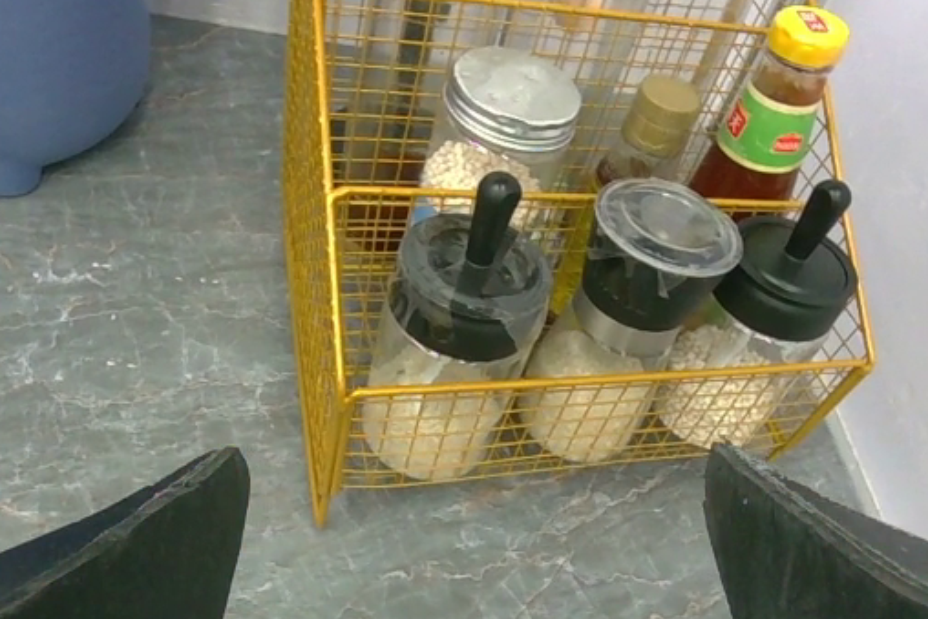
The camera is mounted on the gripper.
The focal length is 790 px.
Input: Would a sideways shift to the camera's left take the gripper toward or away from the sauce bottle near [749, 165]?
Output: away from
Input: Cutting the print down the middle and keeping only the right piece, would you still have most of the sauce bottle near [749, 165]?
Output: yes
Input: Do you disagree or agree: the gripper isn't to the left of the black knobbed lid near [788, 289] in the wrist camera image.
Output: disagree
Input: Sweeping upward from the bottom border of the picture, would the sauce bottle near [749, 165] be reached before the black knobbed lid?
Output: no
